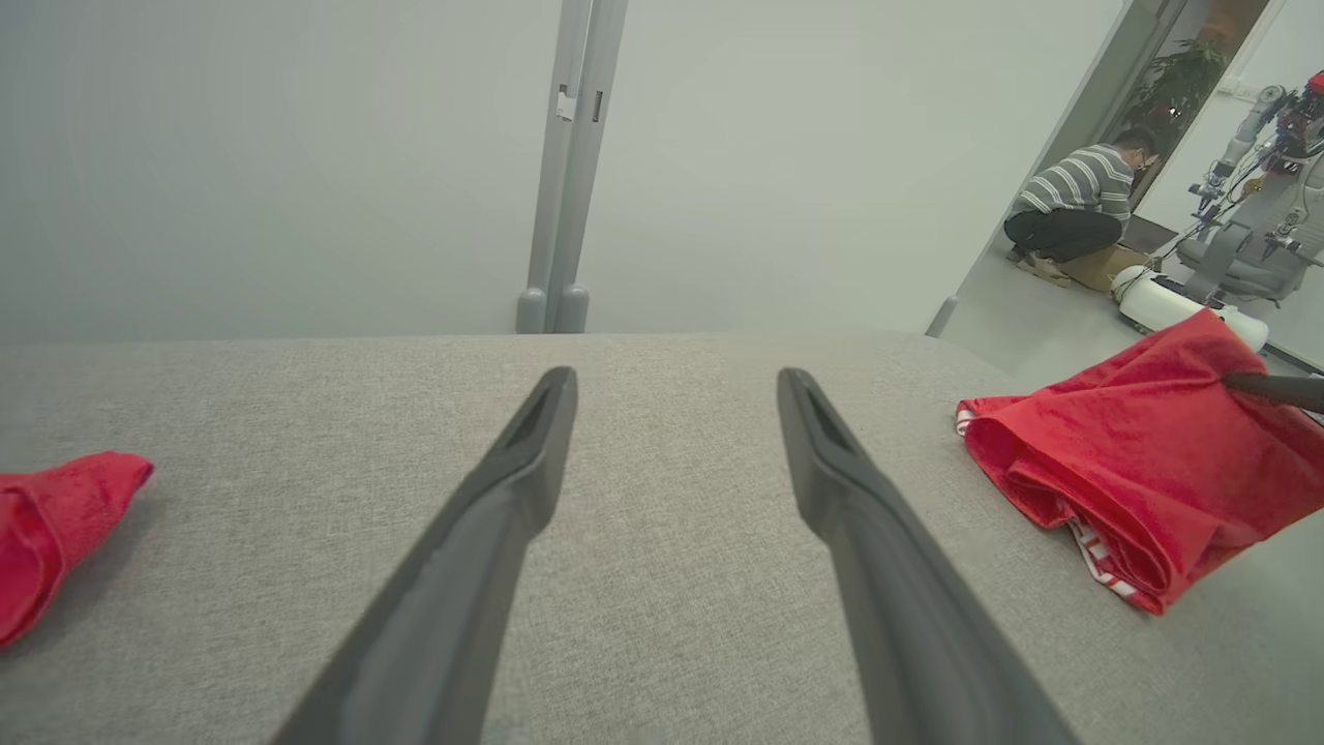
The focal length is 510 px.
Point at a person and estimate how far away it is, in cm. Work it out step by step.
Position in the image: (1082, 196)
Endpoints: (1055, 163), (1118, 242)
Size in the image = sqrt((1118 - 1055)^2 + (242 - 163)^2) = 101 px
True size: about 51.5 cm
Distance = focal length * true size / size in the image = 510 * 51.5 / 101 = 260.0 cm
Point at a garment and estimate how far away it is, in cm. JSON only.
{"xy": [1127, 487], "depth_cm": 30.5}
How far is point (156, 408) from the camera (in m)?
0.225
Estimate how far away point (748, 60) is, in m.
0.632
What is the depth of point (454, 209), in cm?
56.4
